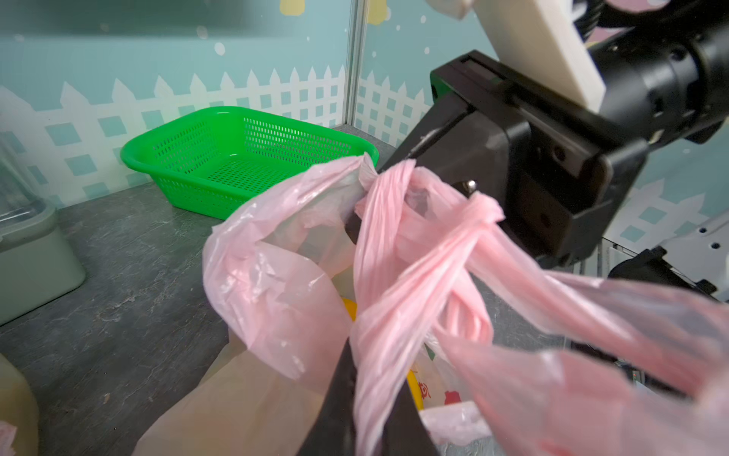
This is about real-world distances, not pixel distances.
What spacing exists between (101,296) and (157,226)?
0.124 metres

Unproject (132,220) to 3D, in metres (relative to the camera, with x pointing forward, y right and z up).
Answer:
(0.409, -0.379, 0.001)

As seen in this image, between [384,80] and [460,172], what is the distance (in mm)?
773

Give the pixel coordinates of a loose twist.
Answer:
(479, 209)

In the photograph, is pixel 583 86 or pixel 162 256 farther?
pixel 162 256

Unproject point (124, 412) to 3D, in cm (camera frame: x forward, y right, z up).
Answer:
(23.8, -22.8, -16.8)

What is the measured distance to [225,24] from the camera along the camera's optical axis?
51.0cm

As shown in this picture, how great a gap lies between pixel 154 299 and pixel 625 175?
44.0cm

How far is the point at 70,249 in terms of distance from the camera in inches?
11.52

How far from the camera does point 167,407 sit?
24.6 cm

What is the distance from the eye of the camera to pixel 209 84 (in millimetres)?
534

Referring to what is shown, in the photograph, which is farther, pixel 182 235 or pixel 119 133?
pixel 119 133

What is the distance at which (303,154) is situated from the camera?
57.6cm

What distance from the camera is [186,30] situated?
46.8 centimetres

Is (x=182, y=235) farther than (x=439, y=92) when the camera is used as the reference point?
Yes

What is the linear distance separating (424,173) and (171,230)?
1.490ft

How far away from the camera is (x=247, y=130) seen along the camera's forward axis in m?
0.573

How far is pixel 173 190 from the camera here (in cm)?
40.1
